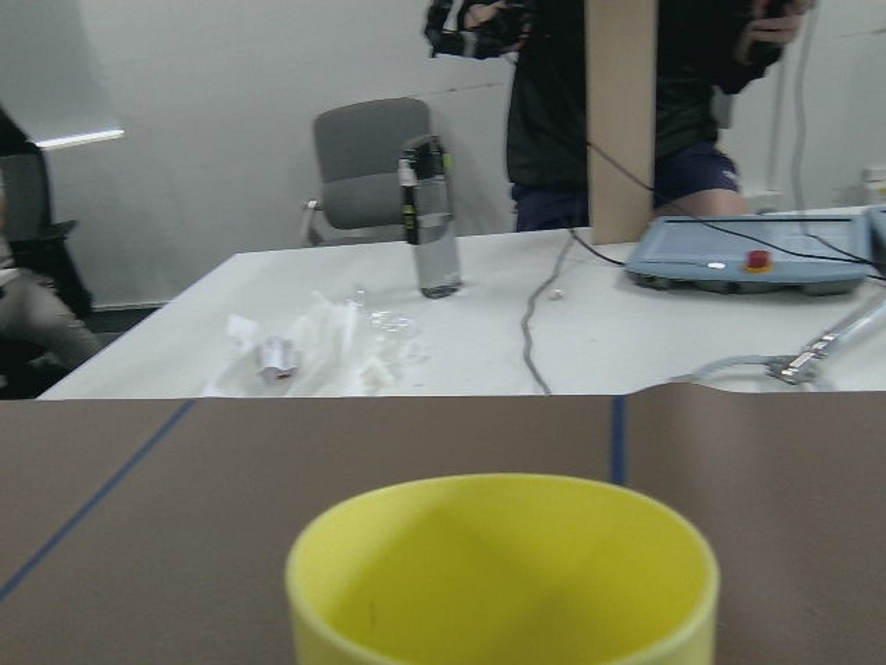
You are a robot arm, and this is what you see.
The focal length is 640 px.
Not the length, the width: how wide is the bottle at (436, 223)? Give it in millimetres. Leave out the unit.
73
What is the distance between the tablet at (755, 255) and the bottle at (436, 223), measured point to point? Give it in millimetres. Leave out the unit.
441
